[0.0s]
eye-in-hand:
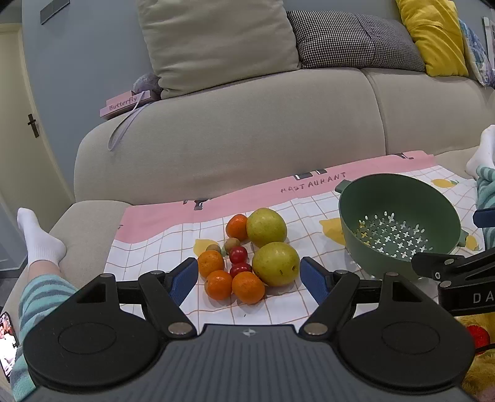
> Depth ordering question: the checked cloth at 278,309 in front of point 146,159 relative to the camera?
Yes
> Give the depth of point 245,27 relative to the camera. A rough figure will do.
~19 inches
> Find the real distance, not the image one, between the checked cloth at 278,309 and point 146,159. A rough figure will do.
~20 inches
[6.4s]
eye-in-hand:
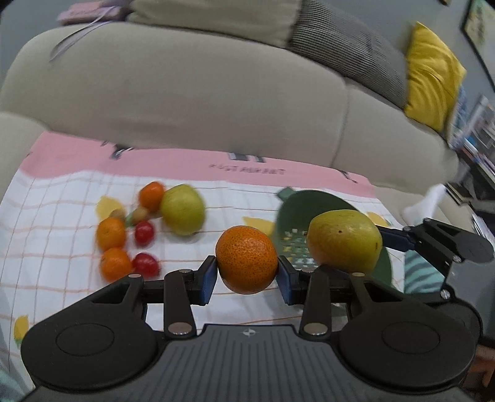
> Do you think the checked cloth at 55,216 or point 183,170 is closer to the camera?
The checked cloth at 55,216
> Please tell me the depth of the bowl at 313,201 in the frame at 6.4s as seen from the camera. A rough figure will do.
~14 inches
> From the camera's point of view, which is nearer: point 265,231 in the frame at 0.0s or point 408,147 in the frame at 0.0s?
Point 265,231 in the frame at 0.0s
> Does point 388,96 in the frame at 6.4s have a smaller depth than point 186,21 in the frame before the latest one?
No
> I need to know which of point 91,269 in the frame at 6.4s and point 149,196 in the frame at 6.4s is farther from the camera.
Point 149,196 in the frame at 6.4s
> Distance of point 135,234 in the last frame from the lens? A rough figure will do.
~11 inches
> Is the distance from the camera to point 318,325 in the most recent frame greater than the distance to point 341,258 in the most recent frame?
No
